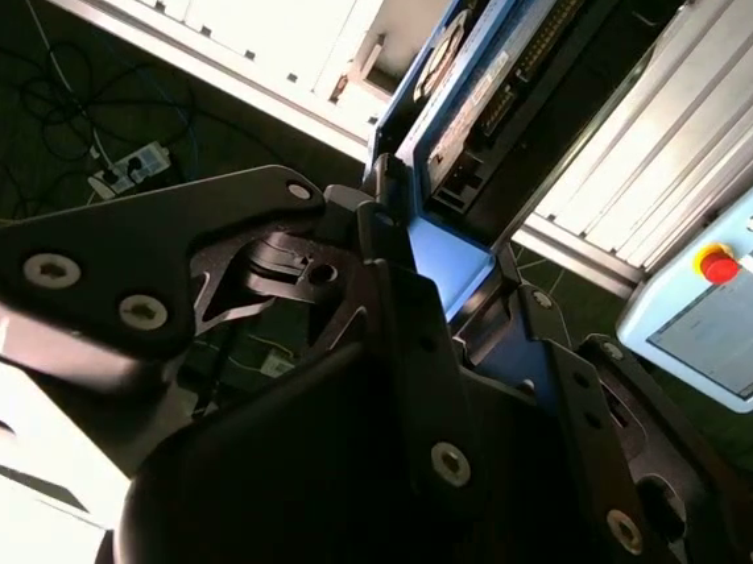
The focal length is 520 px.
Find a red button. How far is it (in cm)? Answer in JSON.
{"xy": [719, 266], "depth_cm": 47.6}
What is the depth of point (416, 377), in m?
0.077
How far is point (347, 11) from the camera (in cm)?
42.3
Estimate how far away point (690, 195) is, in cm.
49.9
